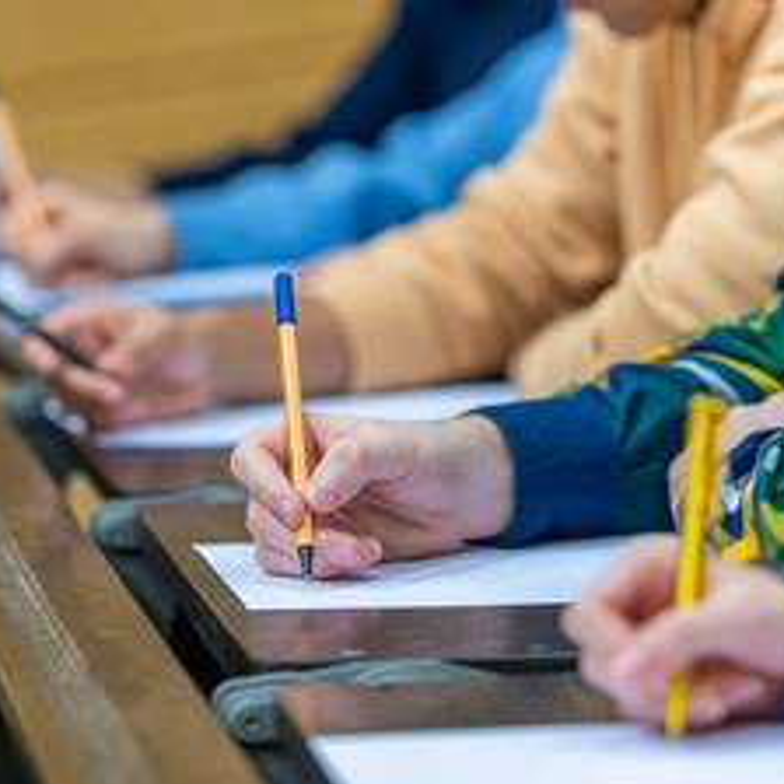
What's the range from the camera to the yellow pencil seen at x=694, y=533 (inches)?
73 inches
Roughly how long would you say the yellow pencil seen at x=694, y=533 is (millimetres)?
147 millimetres
